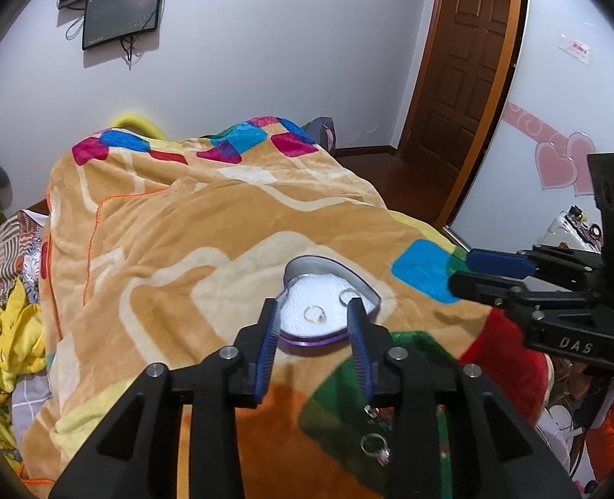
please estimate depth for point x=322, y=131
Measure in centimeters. In camera coordinates, point x=322, y=131 has a depth of 135.9 cm.
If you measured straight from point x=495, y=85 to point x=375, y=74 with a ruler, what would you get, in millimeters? The direct distance between point x=495, y=85 and point x=375, y=74 works out to 1069 mm.
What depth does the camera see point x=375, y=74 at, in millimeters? Seen from the camera, point x=375, y=74 lies at a depth of 1483 mm.
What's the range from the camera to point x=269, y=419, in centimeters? Seen from the camera, point x=269, y=419 lies at a depth of 15.9 cm.
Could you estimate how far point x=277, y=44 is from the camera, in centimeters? The camera sees point x=277, y=44 at a depth of 105.2 cm.
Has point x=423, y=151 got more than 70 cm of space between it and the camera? yep
